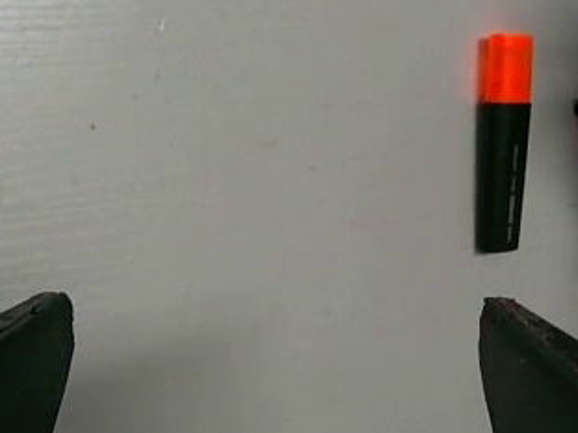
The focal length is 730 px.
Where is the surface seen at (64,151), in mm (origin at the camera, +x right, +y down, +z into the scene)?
(-76, -22, 247)

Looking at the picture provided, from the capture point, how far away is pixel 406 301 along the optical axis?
0.34 metres

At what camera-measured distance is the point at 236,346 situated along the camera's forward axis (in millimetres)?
292

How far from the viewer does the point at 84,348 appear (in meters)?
0.26

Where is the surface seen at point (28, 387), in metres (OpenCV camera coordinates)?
(-0.045, 0.030, 0.127)

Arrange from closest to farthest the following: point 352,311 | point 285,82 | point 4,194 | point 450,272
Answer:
point 4,194 < point 285,82 < point 352,311 < point 450,272

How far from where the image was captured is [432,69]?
0.34m

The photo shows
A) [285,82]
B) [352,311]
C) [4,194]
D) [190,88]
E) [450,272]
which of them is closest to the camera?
[4,194]

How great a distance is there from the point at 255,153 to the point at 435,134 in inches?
3.84

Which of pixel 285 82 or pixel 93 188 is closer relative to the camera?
pixel 93 188

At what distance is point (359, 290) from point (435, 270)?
4.7 centimetres

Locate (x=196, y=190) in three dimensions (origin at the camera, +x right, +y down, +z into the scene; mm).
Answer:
(-35, -10, 275)

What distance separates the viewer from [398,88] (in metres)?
0.33

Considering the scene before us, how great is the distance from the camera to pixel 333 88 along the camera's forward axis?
1.003 ft

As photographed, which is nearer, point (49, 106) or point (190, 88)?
point (49, 106)

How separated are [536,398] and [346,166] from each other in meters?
0.21

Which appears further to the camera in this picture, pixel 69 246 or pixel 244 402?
pixel 244 402

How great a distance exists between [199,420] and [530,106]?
0.23 meters

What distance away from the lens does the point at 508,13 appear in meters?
0.36

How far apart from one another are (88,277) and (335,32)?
0.461 ft

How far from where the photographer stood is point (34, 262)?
24.5 cm

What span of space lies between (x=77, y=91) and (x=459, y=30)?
7.25 inches

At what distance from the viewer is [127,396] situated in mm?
268
